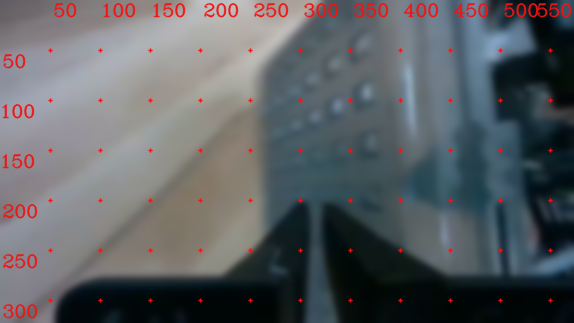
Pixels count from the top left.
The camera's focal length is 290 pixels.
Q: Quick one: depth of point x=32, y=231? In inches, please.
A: 5.4
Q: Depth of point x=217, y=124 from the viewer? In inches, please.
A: 7.8
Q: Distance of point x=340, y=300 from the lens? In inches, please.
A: 3.1
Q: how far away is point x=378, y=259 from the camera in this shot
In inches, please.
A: 2.5
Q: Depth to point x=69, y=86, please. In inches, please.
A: 5.9
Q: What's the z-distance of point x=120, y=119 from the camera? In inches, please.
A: 6.4
